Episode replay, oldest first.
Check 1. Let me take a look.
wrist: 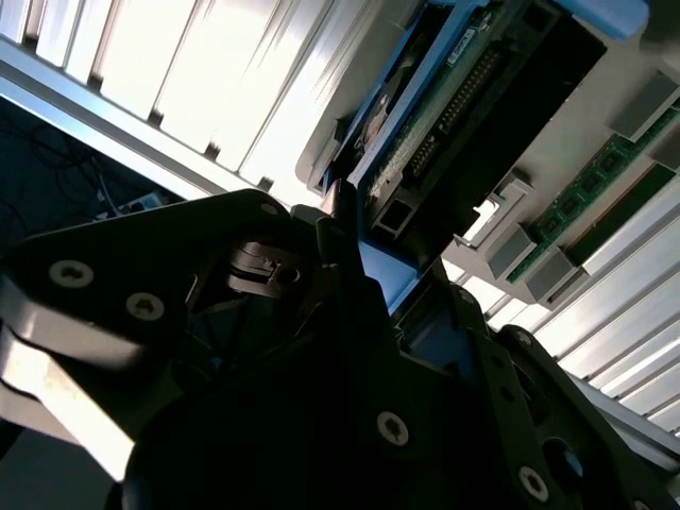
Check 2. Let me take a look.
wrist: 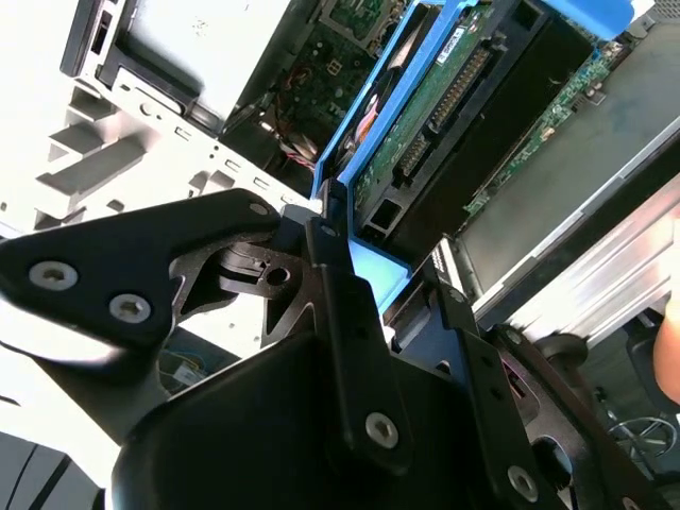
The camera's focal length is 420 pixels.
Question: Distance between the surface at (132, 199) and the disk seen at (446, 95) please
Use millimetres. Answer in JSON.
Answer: {"result_mm": 464}

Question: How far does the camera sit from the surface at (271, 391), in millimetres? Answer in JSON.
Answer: {"result_mm": 70}

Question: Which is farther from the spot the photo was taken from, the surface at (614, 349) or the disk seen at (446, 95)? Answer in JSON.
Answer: {"result": "surface at (614, 349)"}

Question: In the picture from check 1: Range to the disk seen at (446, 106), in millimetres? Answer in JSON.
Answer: {"result_mm": 114}

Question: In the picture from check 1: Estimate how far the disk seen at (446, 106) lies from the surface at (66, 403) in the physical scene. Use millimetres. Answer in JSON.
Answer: {"result_mm": 108}

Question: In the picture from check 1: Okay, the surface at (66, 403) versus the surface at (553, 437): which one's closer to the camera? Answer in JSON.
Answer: {"result": "surface at (66, 403)"}

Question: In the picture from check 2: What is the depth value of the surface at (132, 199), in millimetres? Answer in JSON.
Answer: {"result_mm": 489}

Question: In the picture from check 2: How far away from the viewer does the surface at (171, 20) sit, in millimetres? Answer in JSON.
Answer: {"result_mm": 255}

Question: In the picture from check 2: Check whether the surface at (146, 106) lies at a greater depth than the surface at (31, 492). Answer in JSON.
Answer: {"result": false}

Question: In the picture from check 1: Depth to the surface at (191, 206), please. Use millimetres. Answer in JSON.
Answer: {"result_mm": 100}

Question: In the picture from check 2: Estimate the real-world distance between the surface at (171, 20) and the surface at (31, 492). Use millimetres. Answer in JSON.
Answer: {"result_mm": 1108}

